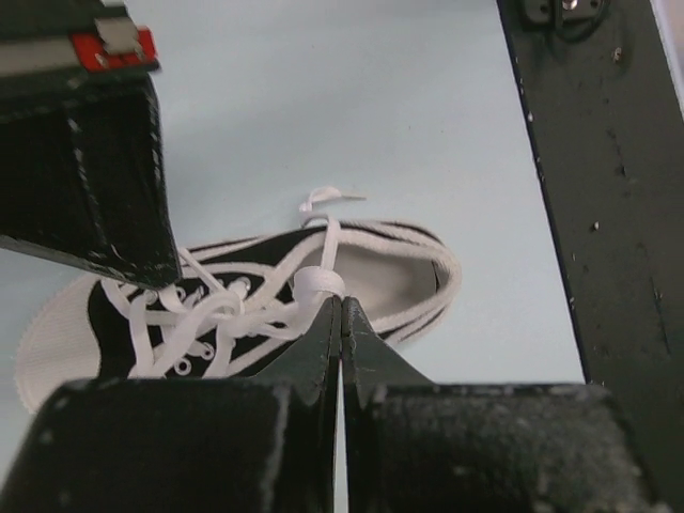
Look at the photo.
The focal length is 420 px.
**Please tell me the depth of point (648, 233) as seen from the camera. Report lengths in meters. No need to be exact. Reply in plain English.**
Measured from the camera, point (648, 233) is 0.29 m away.

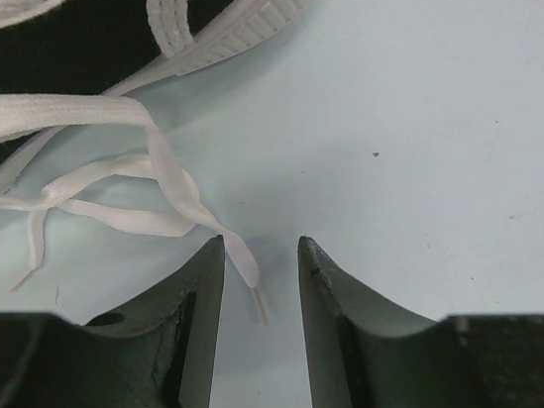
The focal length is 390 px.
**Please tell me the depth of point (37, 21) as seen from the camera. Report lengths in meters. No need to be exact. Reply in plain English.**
Measured from the camera, point (37, 21) is 0.07 m away.

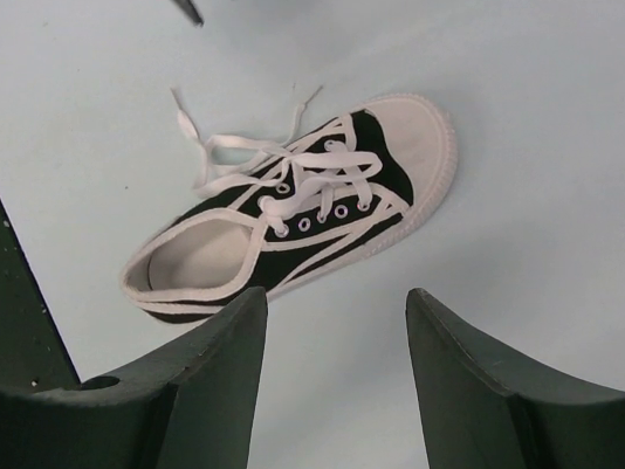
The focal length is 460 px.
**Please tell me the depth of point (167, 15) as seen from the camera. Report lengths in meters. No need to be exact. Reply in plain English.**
Measured from the camera, point (167, 15) is 0.38 m away.

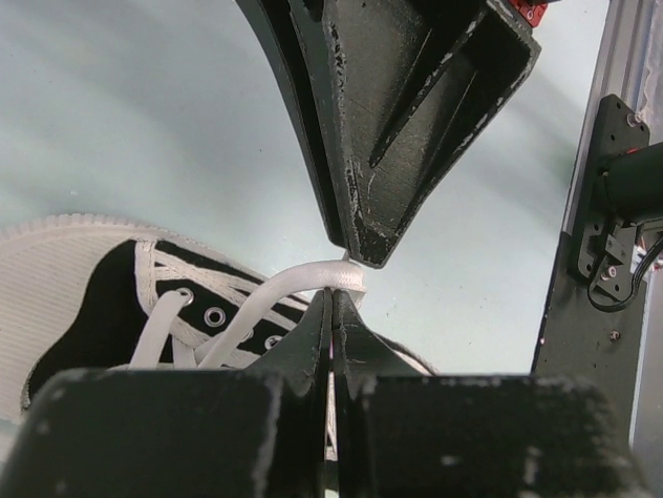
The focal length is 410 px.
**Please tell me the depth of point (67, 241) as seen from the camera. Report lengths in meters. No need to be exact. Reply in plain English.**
Measured from the camera, point (67, 241) is 0.17 m away.

